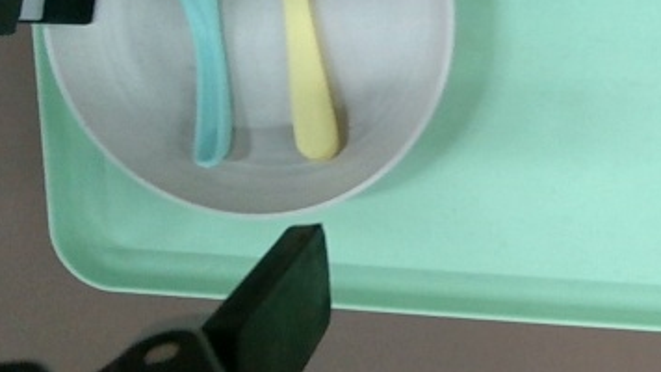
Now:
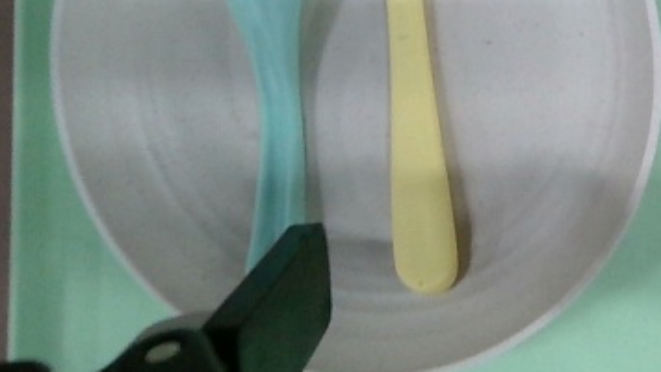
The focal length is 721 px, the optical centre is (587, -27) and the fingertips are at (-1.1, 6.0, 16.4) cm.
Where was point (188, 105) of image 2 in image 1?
[142, 49]
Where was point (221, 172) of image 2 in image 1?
[169, 92]
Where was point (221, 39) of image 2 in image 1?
[163, 2]
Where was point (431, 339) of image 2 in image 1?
[323, 188]
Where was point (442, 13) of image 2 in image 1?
out of view
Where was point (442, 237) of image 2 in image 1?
[327, 124]
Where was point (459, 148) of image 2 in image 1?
[334, 63]
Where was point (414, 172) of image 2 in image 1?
[305, 84]
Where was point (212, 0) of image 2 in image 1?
out of view
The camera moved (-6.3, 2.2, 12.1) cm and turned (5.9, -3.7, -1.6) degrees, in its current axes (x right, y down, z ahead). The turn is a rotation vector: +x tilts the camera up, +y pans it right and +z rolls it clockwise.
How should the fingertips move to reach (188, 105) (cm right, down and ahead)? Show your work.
In image 1: (142, 49)
Lens distortion: small, but the point shifts too little to triangulate reliably
Depth by eye ≈ 24.6 cm
Right of the camera ≈ -13.8 cm
Down from the camera ≈ 4.5 cm
Offset = (right, down, depth) - fingertips = (-13.8, 4.5, 24.6) - (-1.1, 6.0, 16.4) = (-12.7, -1.5, 8.2) cm
Between the fingers? no
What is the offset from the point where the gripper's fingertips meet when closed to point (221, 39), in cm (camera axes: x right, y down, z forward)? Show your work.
In image 1: (163, 2)
Lens distortion: small, but the point shifts too little to triangulate reliably
Depth by eye ≈ 24.6 cm
Right of the camera = (x - centre x) × depth / focal length = (221 - 587) × 24.6 / 721 = -12.5 cm
Down from the camera = (y - centre y) × depth / focal length = (39 - (-27)) × 24.6 / 721 = 2.3 cm
Offset = (right, down, depth) - fingertips = (-12.5, 2.3, 24.6) - (-1.1, 6.0, 16.4) = (-11.4, -3.7, 8.2) cm
Between the fingers? no
